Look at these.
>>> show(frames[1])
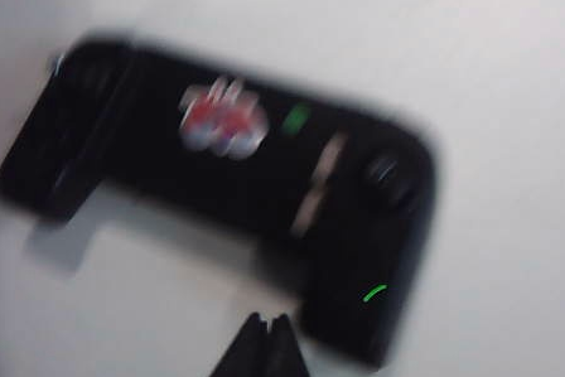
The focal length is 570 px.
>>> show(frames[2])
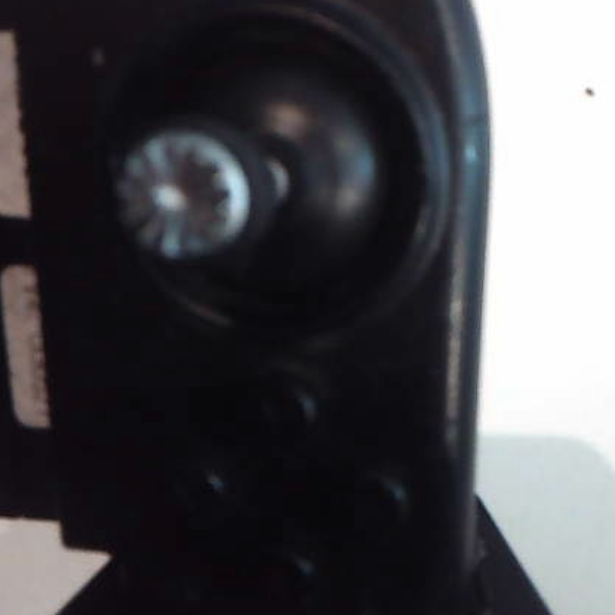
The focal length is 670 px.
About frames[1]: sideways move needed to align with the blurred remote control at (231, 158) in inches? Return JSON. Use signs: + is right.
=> {"right_in": -1.6}
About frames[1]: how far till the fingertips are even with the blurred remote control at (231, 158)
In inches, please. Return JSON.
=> {"result_in": 6.5}
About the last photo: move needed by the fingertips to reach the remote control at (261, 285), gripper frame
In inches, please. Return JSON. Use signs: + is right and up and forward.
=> {"right_in": -0.2, "up_in": 1.7, "forward_in": -0.2}
